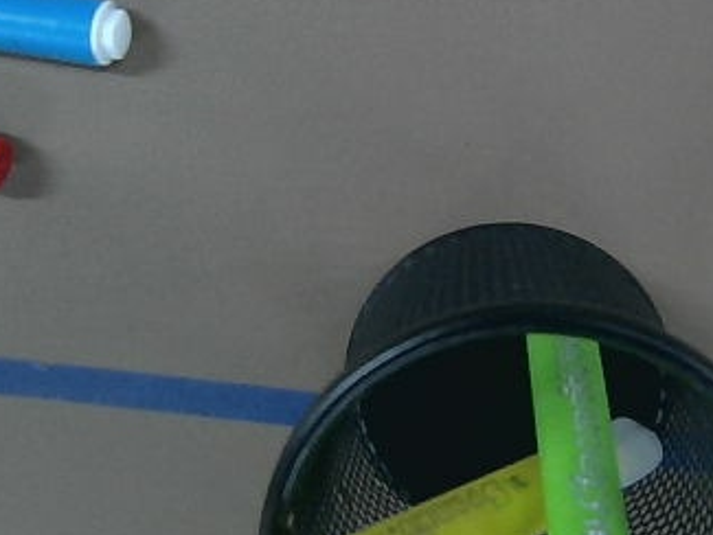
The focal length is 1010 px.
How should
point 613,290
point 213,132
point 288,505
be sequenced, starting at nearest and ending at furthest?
point 288,505
point 613,290
point 213,132

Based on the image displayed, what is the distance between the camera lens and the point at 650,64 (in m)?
0.237

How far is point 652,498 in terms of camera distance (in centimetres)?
23.8

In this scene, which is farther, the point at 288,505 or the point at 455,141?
the point at 455,141

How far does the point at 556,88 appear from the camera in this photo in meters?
0.240

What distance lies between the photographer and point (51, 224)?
0.859ft

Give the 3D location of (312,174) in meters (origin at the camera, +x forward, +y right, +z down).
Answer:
(0.251, -0.011, -0.023)

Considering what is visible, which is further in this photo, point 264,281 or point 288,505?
point 264,281

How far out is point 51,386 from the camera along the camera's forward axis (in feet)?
0.888

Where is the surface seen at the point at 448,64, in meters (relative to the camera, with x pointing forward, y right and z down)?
(0.242, 0.022, -0.049)

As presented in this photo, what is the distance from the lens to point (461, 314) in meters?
0.158

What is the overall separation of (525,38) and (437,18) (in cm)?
2.2

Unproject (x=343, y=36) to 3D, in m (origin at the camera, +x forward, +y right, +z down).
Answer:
(0.243, -0.003, -0.056)

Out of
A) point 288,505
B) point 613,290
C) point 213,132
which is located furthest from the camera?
point 213,132

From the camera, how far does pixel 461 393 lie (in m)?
0.255

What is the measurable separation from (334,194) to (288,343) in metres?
0.041

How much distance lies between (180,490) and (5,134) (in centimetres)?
10.3

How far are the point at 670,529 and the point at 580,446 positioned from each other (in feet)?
0.134

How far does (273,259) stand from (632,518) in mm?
107

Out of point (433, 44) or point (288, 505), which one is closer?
point (288, 505)

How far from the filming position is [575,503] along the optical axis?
190 millimetres

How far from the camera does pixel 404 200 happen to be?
25.0 cm

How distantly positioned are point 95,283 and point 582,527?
0.140 metres
